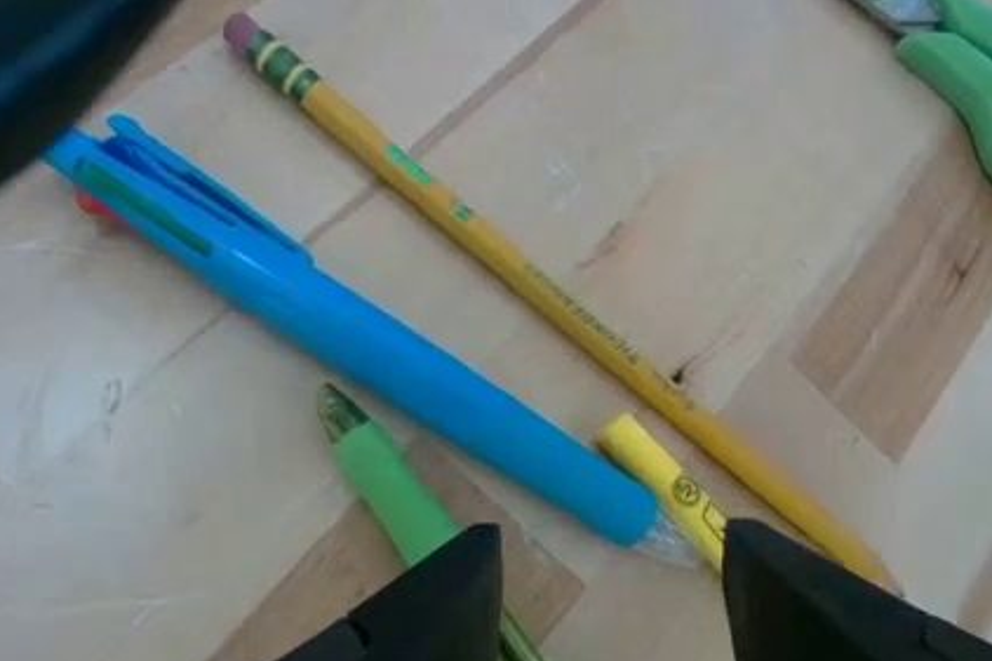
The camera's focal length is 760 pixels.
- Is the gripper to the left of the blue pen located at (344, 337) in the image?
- no
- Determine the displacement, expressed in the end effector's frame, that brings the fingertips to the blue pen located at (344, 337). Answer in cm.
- The fingertips will meet the blue pen located at (344, 337) after a gripper-frame move of 4.9cm to the left, 2.2cm up and 4.3cm forward.
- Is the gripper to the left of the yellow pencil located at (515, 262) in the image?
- no
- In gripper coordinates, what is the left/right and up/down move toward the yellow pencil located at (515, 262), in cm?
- The alignment correction needed for the yellow pencil located at (515, 262) in the end effector's frame is 1.7cm to the left and 3.3cm up.
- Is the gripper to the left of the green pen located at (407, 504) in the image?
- no
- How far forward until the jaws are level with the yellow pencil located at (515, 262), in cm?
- 6.9cm more.
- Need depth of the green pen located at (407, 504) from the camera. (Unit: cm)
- The camera is 14.2cm from the green pen located at (407, 504).
